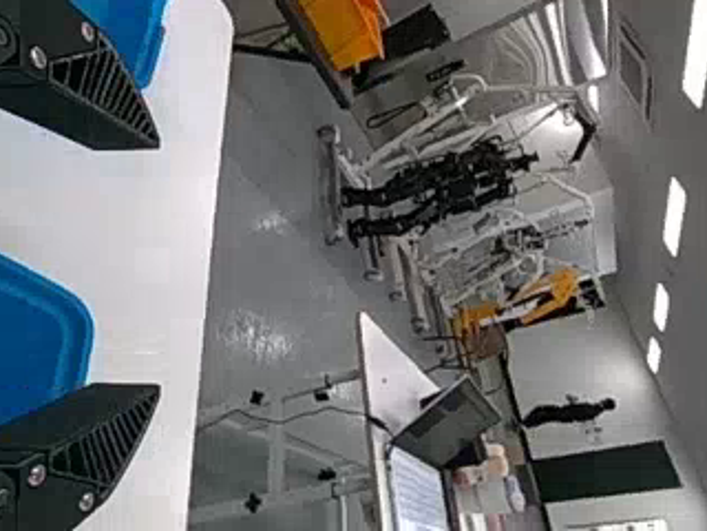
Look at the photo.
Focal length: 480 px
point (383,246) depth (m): 4.2
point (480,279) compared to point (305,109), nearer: point (305,109)
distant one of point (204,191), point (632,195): point (632,195)
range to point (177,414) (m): 0.4
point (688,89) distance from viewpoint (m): 3.7
